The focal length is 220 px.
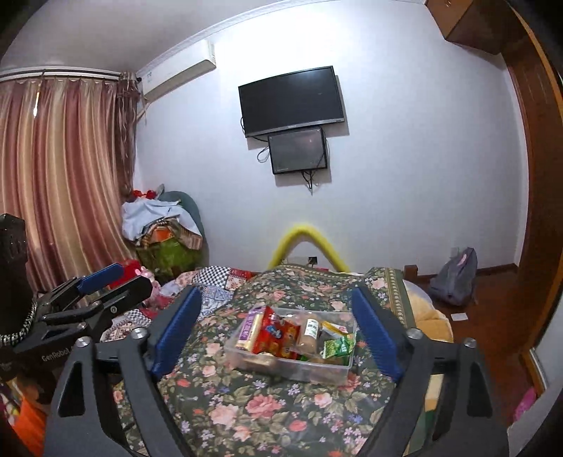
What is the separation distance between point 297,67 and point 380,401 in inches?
70.80

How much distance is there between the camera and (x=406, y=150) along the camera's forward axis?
3.981 feet

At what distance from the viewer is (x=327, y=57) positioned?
45.35 inches

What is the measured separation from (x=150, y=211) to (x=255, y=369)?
165.6 centimetres

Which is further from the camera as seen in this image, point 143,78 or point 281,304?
point 143,78

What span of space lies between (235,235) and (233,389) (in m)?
1.508

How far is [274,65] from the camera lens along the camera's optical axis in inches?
50.36

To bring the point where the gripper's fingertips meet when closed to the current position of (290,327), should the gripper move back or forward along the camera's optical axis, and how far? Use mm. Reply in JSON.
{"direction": "forward", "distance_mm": 264}

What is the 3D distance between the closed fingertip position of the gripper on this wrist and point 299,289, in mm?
623

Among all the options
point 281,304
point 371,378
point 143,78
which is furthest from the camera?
point 143,78

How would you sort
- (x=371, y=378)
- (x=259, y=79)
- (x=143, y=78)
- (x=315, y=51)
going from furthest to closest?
(x=143, y=78) > (x=259, y=79) > (x=315, y=51) > (x=371, y=378)

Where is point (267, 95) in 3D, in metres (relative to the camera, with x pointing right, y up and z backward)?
(-0.052, 0.975, -1.319)

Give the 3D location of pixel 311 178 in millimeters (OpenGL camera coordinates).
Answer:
(256, 384, -1489)

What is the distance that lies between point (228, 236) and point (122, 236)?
96.9cm

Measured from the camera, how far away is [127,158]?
5.657 ft

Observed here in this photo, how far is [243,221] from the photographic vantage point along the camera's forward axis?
1.751m

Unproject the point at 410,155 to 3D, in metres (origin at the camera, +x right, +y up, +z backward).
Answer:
(0.929, 0.535, -1.212)

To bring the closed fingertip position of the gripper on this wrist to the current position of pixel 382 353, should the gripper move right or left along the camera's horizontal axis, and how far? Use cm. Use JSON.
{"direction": "right", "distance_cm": 4.8}

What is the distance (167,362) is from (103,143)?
2.187m

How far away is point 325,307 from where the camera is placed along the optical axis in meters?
0.594

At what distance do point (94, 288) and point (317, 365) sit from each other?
34.9 cm

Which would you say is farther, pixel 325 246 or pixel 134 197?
pixel 134 197

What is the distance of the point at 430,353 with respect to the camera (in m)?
0.061

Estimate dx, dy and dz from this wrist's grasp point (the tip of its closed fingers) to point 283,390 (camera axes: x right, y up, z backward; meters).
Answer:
(0.014, -0.263, -0.206)

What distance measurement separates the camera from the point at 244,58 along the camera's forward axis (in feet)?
4.310

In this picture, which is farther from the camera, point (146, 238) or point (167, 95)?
point (167, 95)

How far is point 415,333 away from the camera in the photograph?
0.245ft
